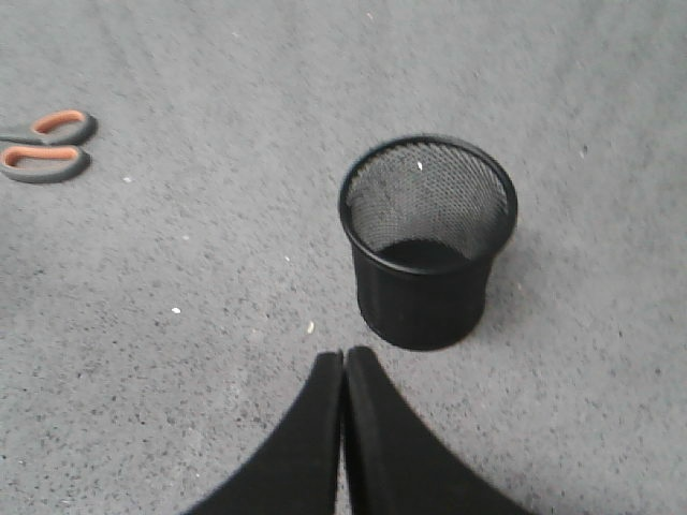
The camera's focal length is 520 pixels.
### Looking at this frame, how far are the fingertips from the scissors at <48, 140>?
43.2 centimeters

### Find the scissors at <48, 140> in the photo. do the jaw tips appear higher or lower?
lower

